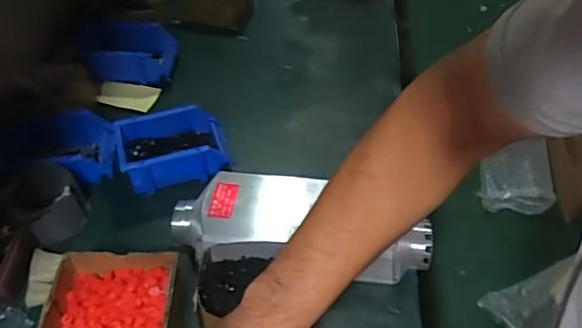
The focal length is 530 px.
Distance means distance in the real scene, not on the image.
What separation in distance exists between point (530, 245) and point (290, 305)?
1.43 metres

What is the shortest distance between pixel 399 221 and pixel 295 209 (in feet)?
1.25

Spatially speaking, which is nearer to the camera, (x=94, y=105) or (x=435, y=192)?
(x=435, y=192)

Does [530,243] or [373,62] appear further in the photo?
[530,243]

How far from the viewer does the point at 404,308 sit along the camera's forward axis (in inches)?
28.91

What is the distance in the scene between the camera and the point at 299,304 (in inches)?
16.28

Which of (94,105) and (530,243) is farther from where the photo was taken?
(530,243)

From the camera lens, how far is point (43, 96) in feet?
3.33

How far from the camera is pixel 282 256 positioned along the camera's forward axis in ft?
1.41

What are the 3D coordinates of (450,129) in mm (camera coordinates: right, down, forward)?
(113, -25, 374)

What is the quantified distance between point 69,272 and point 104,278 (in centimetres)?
4.5

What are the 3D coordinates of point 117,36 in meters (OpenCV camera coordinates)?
(-0.366, -0.269, 1.108)

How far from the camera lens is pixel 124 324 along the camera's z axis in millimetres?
665

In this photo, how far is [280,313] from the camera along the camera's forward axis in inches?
16.33

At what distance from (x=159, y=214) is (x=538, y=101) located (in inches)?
26.93

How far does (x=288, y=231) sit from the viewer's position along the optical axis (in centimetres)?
74.8

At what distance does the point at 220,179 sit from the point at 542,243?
4.029 feet

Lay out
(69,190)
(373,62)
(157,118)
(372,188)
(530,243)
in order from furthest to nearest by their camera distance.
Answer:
(530,243) > (373,62) > (157,118) > (69,190) > (372,188)

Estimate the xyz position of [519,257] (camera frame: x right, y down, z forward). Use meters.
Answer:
(0.697, 0.285, 1.601)

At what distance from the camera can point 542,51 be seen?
0.29 metres

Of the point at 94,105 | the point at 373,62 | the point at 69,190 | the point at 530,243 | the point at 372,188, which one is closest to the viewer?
the point at 372,188

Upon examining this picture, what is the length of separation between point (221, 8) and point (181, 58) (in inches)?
6.96

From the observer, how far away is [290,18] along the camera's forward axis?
1266mm
